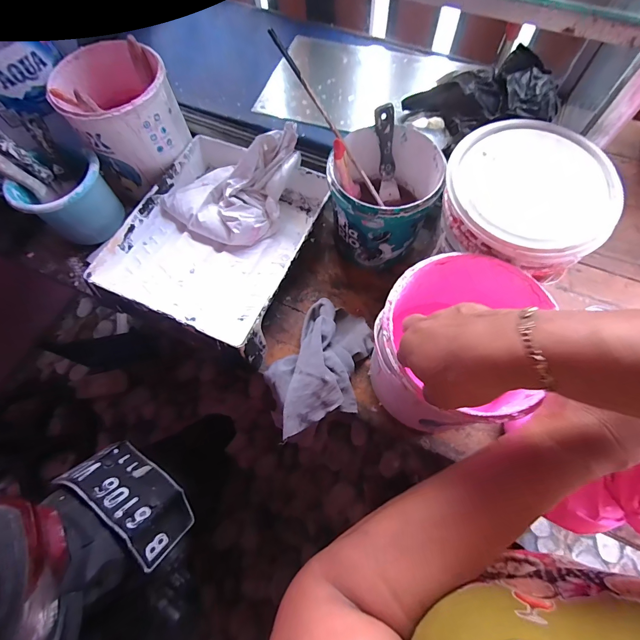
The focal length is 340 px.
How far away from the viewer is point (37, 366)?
1.188m

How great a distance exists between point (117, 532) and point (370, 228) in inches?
23.28

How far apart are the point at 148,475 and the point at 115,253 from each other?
0.389 metres

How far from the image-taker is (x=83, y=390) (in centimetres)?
108.8

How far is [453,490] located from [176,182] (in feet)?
2.084

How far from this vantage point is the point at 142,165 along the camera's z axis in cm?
58.7

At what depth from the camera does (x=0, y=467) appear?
3.491ft

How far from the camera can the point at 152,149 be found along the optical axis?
1.861 feet

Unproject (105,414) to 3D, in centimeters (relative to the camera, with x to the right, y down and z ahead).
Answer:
(-69.0, 30.6, 109.3)

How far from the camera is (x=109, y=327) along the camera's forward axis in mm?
1272

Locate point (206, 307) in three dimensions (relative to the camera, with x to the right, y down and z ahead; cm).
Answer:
(-18.0, -1.9, 53.6)

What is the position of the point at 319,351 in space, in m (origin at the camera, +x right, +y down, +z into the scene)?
(0.000, 0.043, 0.470)

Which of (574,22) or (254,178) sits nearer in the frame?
(574,22)

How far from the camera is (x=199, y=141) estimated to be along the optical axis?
0.630 m

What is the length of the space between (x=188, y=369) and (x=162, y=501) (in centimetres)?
64.7

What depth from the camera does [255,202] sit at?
1.911 ft

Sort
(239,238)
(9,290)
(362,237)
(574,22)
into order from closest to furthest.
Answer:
(574,22)
(362,237)
(239,238)
(9,290)

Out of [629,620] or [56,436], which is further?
[56,436]

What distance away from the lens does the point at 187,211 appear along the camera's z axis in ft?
1.927

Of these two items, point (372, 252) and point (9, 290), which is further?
point (9, 290)

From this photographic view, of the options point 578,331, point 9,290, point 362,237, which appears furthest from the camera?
point 9,290

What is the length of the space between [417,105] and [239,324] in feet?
1.716

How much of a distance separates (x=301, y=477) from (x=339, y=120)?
0.998m
